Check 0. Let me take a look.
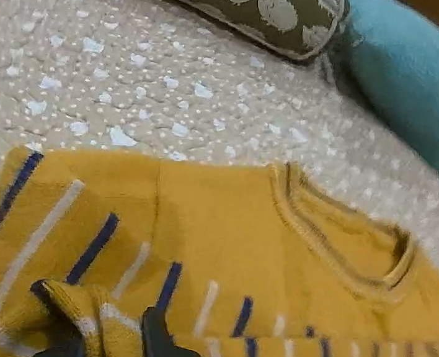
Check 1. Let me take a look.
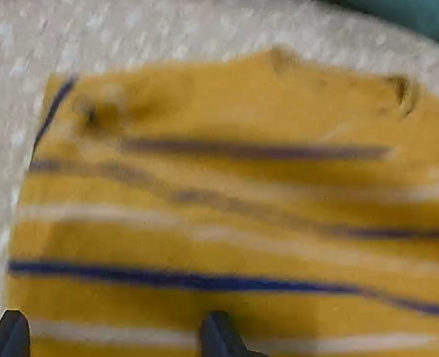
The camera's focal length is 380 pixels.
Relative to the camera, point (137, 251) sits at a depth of 12.5 centimetres.
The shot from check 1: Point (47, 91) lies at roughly 20.5 centimetres from the camera.
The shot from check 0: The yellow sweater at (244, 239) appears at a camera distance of 20.8 centimetres.
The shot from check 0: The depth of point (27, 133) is 19.1 centimetres.
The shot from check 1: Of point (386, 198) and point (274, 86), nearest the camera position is point (386, 198).
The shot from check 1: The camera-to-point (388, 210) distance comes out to 16.2 centimetres.
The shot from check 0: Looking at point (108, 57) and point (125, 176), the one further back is point (108, 57).
